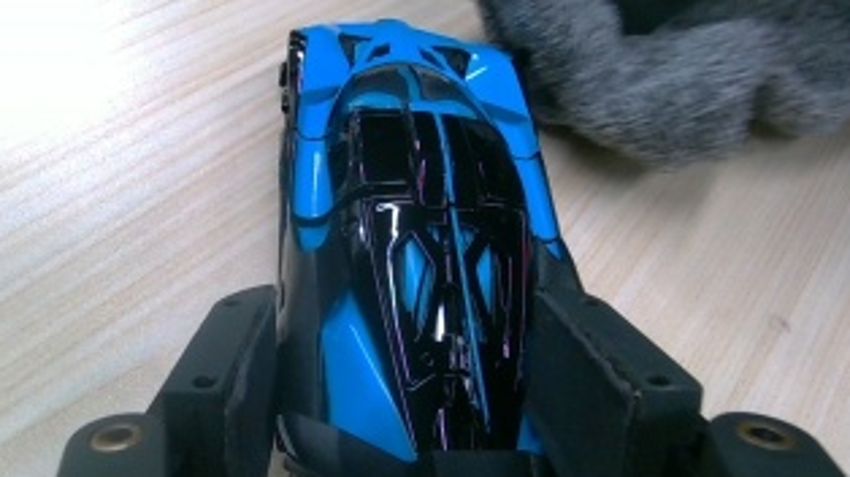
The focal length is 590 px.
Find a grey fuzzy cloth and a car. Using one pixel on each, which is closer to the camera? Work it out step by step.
Grey fuzzy cloth: pixel (789, 47), depth: about 16.4 cm
Car: pixel (418, 231), depth: about 10.0 cm
Comparison: 10.0 < 16.4
Answer: car
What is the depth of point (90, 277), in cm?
13.9
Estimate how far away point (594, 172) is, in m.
0.183
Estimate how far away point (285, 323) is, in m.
0.099
